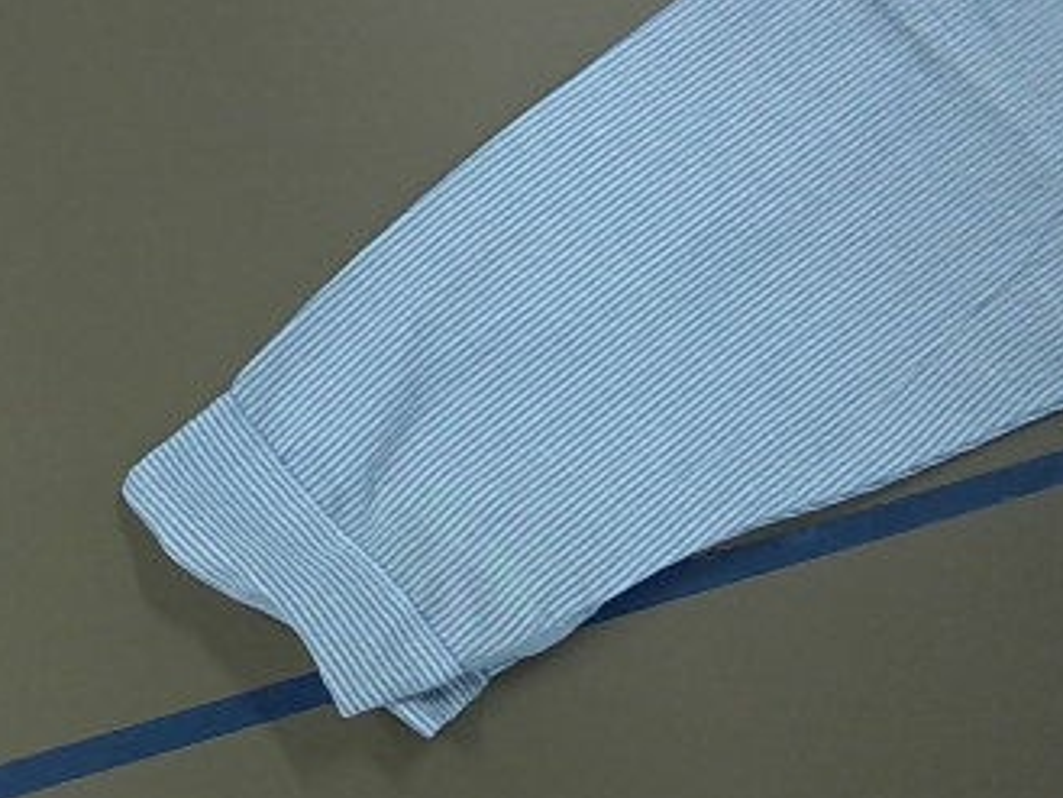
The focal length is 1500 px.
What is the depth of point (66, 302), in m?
0.450
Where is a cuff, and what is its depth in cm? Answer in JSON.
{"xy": [214, 495], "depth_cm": 43.7}
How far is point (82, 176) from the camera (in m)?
0.456
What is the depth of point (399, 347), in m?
0.448
